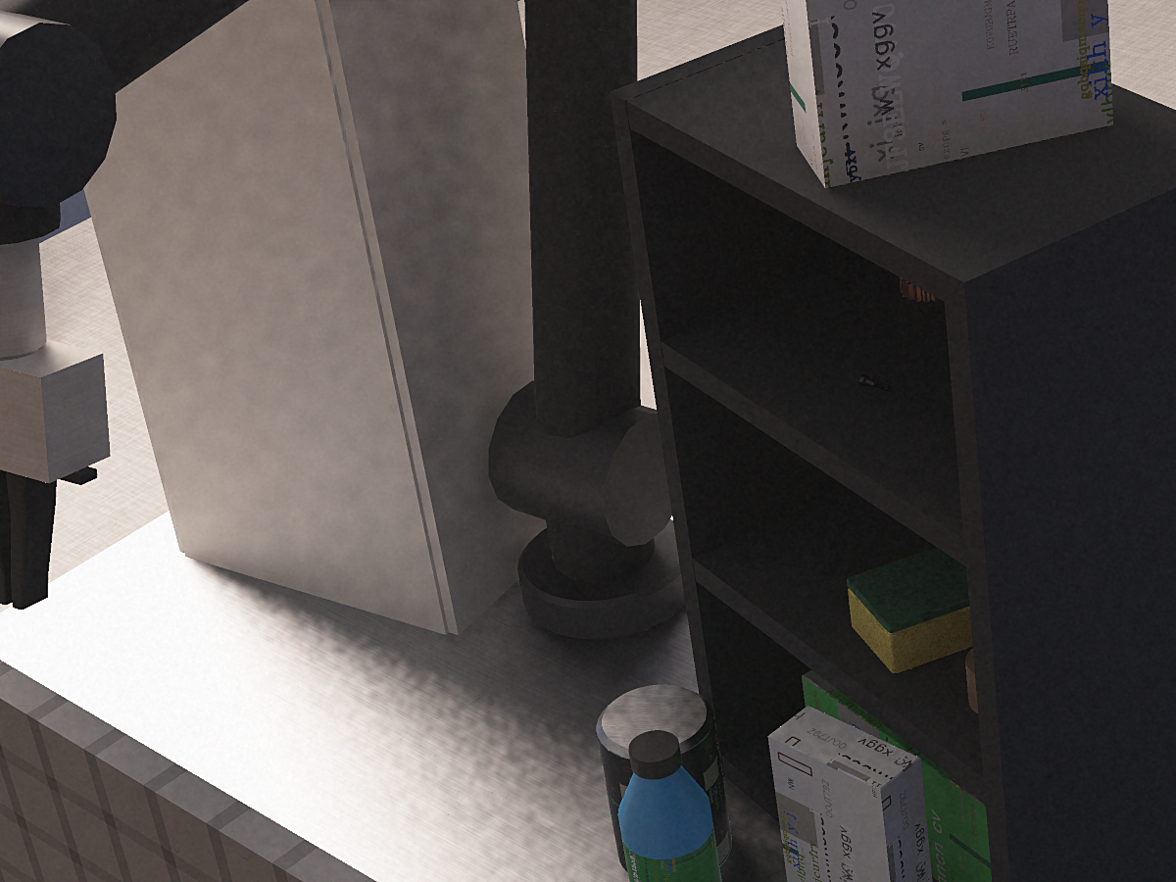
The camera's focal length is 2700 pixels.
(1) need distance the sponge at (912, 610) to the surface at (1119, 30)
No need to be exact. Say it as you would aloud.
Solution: Eleven feet
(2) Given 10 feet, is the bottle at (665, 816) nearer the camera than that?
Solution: Yes
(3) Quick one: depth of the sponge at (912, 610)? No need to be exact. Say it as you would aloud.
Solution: Five feet
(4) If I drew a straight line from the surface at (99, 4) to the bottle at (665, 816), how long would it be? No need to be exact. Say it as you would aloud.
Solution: Two feet
